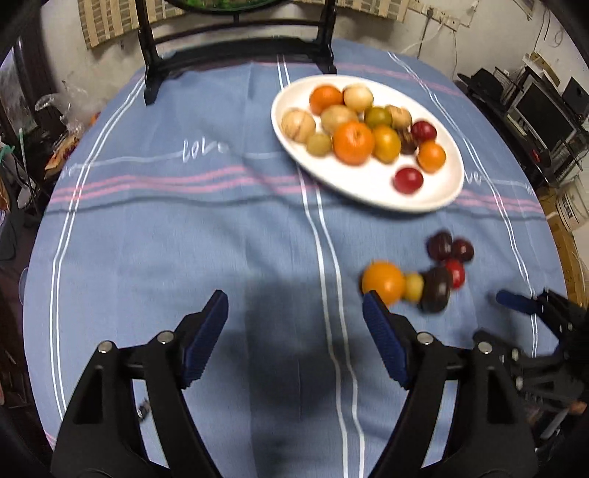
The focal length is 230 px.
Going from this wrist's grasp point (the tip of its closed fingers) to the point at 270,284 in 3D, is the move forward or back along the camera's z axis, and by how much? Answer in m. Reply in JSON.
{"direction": "forward", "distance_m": 0.047}

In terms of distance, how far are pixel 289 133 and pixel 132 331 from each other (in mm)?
247

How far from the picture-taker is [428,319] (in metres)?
0.17

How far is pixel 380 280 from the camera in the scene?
16.2cm

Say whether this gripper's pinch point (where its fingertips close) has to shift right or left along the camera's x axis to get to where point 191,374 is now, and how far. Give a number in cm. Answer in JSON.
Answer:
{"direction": "left", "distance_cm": 3.6}

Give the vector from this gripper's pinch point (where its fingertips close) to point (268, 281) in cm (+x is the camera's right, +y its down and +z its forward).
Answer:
(-2.0, 0.4, 4.7)

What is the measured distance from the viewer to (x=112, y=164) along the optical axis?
213mm

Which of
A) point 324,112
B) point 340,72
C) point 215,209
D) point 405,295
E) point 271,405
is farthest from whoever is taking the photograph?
point 340,72

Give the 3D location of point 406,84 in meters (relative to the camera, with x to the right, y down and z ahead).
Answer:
(0.236, -0.313, 0.354)

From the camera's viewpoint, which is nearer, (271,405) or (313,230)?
(271,405)

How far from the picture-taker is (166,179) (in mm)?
213

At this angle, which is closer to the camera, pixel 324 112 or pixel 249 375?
pixel 249 375

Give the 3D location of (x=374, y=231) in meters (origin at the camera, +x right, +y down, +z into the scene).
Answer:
(0.078, -0.001, 0.209)

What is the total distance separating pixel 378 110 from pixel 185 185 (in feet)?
0.80

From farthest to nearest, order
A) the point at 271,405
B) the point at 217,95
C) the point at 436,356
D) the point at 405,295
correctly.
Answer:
the point at 217,95, the point at 405,295, the point at 271,405, the point at 436,356

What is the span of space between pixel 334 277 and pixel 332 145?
136mm

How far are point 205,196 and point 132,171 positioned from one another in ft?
0.37

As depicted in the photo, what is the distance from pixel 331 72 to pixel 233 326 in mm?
426

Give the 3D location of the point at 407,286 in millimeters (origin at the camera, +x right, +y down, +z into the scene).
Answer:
(96, 45, 170)

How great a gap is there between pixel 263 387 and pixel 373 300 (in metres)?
0.11

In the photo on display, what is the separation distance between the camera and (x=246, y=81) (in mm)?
311

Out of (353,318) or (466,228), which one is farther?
(466,228)

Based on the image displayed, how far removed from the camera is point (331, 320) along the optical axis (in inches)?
6.66

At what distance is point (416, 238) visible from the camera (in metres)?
0.21

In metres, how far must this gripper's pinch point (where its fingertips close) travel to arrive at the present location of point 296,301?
0.05

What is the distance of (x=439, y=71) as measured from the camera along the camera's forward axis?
0.47 metres

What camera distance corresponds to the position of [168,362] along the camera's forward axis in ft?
0.20
